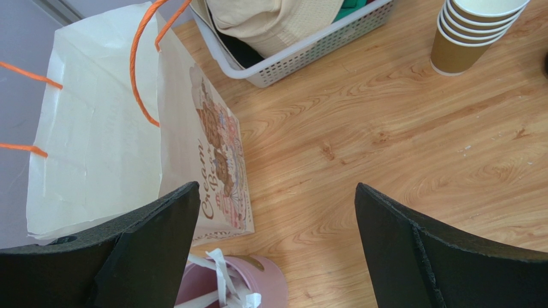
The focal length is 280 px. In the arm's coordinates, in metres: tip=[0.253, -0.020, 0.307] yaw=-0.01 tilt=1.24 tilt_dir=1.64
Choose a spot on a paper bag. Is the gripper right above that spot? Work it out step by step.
Paper bag: at (96, 129)
Going straight down, the gripper lands at: (323, 236)
Gap right in the picture ≈ -0.229 m
Gap up in the picture ≈ 0.102 m
Picture right, in the arm's axes = (cos(yaw), sin(yaw)) = (cos(-0.01), sin(-0.01)) = (1.000, -0.010)
Picture up, in the arm's axes = (-sin(yaw), cos(yaw)) = (0.010, 1.000)
Move = gap right × picture right + gap up × picture up = -0.229 × (1.000, -0.010) + 0.102 × (0.010, 1.000) = (-0.228, 0.104) m
New position = tip + move = (0.253, -0.020) + (-0.228, 0.104) = (0.025, 0.084) m
Distance to move = √((-0.228)² + 0.104²) = 0.251 m
Lined up (within 0.02 m)? 0.251 ≥ 0.02, so no
